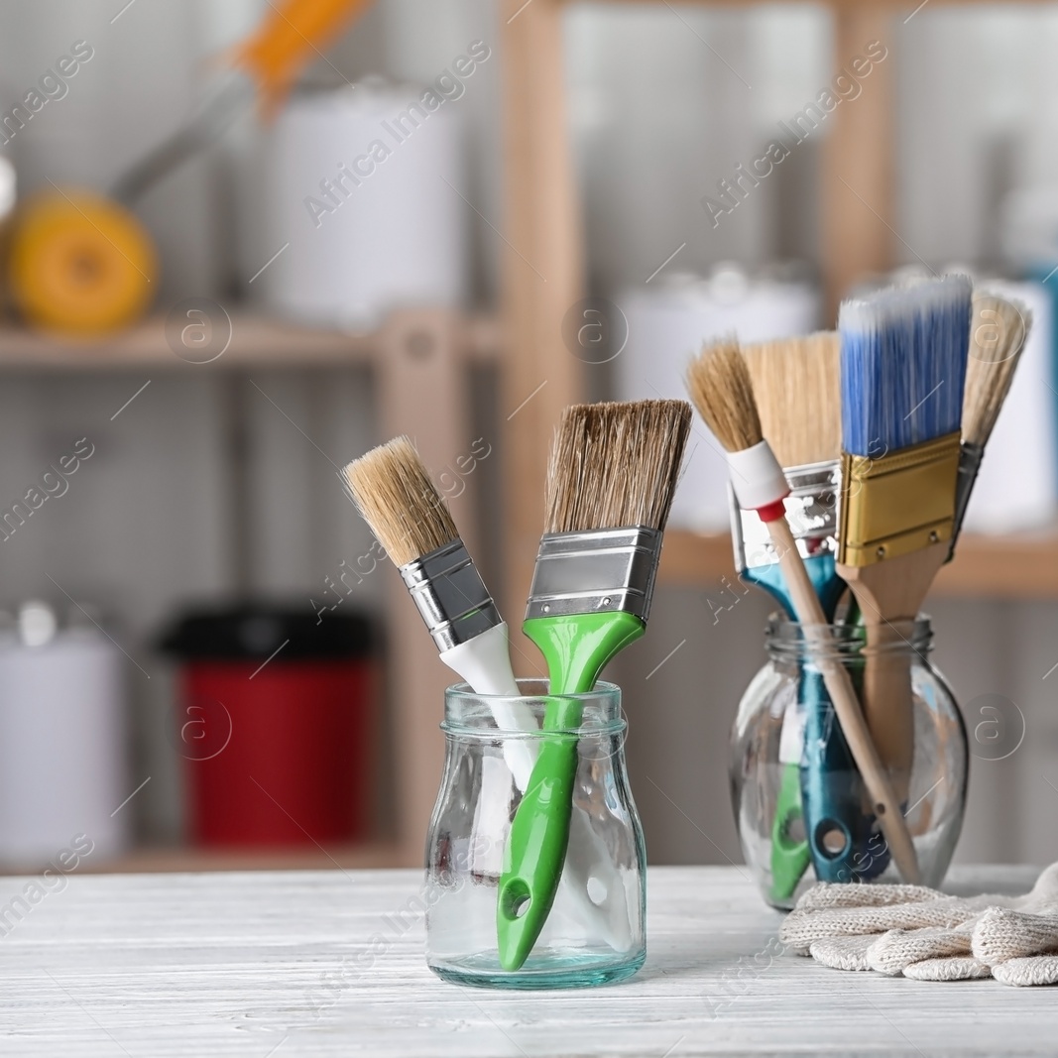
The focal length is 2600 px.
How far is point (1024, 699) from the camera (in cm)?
203.3
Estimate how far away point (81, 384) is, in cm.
202.5
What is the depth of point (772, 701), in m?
1.067
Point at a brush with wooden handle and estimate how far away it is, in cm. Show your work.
Position in the image: (769, 497)
Edge pixels: (708, 349), (917, 882)
Span in the image = √((917 - 708)² + (882 - 349)²) = 573 px
Physical span ≈ 22.4 cm
Distance from the camera = focal length · physical span / span in the image = 2600 · 22.4 / 573 = 101.6 cm
